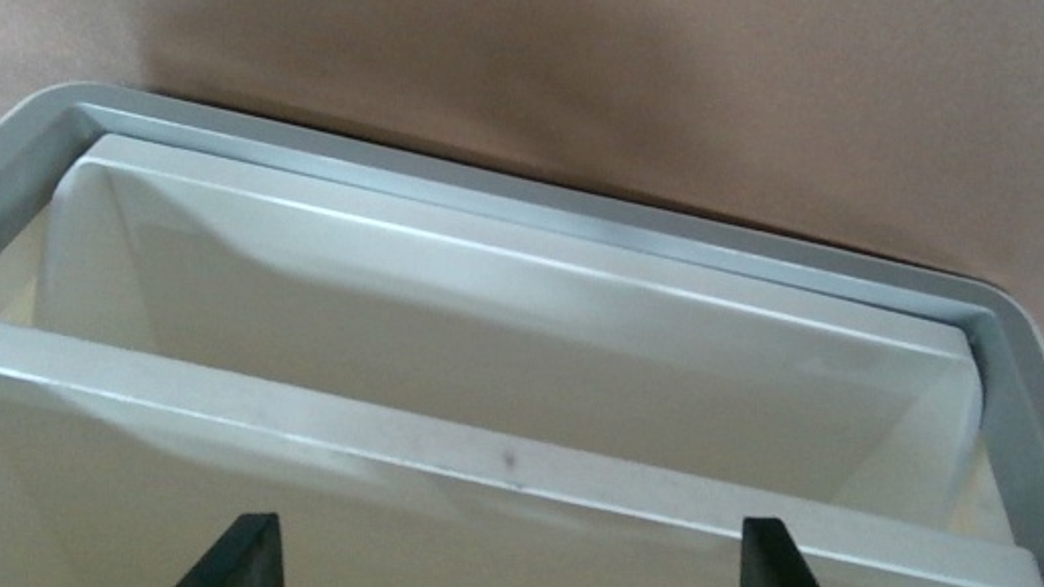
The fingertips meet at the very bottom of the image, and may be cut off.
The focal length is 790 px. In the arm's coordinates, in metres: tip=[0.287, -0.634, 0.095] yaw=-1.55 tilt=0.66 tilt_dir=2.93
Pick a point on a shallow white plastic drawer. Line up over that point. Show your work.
Shallow white plastic drawer: pixel (516, 375)
Spot straight below the gripper: (521, 517)
Error right in the image ~ -0.018 m
Error up in the image ~ -0.037 m (measured parallel to the ground, though from here the point appears above the landing spot)
Image right, in the arm's axes = (cos(yaw), sin(yaw)) = (cos(-1.55), sin(-1.55)) = (0.021, -1.000)
Image up, in the arm's axes = (-sin(yaw), cos(yaw)) = (1.000, 0.021)
Move = error right * image right + error up * image up = -0.018 * (0.021, -1.000) + (-0.037) * (1.000, 0.021) = (-0.037, 0.017) m
New position = tip + move = (0.287, -0.634) + (-0.037, 0.017) = (0.250, -0.617) m
Distance to move = sqrt((-0.037)**2 + 0.017**2) = 0.041 m
Lined up already (within 0.02 m)? 0.041 >= 0.02, so no
